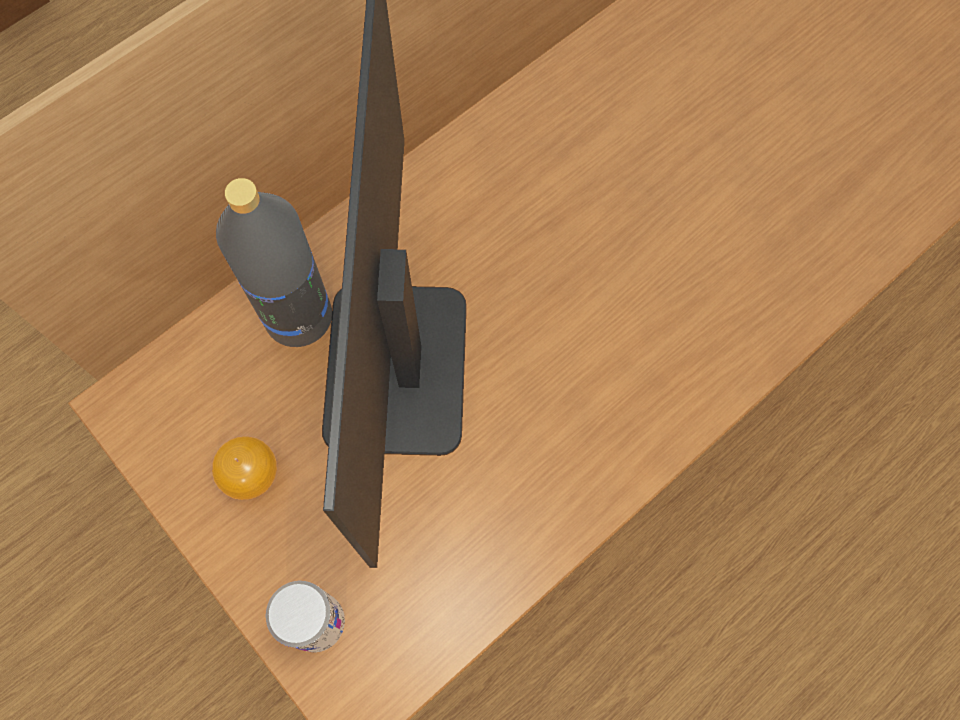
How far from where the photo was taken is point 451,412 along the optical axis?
1.153 m

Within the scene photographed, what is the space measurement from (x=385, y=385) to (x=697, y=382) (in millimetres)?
404

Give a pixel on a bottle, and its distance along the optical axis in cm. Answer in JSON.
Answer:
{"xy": [273, 264], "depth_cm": 97.5}

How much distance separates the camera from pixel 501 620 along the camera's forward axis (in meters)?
1.080

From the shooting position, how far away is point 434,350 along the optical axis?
118.0cm

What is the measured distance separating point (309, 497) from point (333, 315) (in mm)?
231

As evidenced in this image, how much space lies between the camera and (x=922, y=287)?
2.055 meters

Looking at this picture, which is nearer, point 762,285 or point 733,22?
point 762,285

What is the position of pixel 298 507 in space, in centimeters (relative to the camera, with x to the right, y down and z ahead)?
(-21.5, 17.5, 112.3)

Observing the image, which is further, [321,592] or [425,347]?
[425,347]

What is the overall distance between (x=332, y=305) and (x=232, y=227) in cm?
27.9

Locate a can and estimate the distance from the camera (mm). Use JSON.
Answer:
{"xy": [304, 617], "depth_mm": 963}

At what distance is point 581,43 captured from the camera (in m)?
1.349

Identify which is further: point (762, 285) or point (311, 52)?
point (311, 52)

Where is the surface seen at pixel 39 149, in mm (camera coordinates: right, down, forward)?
(-569, -272, 1222)

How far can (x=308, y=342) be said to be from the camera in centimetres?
118.6

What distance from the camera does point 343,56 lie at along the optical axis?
1.520m

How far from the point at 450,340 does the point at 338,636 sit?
37.7 centimetres

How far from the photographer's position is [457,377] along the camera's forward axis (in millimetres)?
1168
